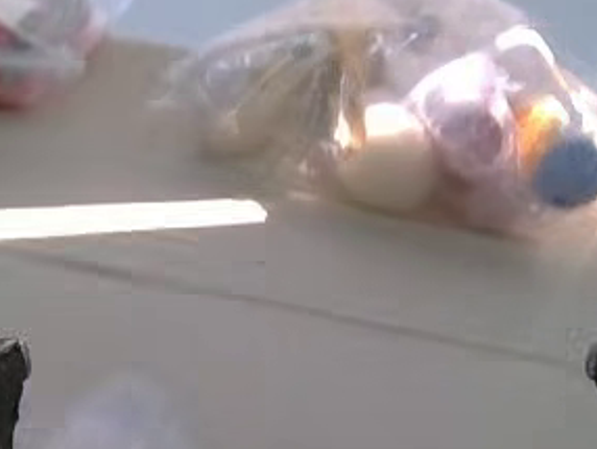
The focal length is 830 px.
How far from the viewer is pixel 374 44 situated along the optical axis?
48.5 cm

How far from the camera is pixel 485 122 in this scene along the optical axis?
1.528 ft

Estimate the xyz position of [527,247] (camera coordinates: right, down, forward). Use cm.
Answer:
(12.5, 1.4, 47.3)

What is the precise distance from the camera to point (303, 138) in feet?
1.486

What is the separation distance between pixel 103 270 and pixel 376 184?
0.549 feet

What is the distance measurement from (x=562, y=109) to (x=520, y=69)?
3.4 centimetres

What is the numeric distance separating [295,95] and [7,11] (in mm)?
185

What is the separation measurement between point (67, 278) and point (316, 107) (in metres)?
0.178

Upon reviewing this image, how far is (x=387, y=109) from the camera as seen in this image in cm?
45.9

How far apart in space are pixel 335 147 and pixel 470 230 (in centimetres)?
9.2

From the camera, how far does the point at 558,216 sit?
483 millimetres

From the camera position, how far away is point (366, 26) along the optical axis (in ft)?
1.696

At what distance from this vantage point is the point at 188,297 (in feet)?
1.137

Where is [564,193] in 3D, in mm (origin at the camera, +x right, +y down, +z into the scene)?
(141, -15, 465)

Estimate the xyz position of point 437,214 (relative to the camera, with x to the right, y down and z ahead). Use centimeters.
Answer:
(7.6, -0.4, 47.4)

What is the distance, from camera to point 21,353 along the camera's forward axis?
0.096 metres

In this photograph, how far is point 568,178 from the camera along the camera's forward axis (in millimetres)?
462

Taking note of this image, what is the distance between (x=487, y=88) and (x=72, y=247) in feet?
0.849
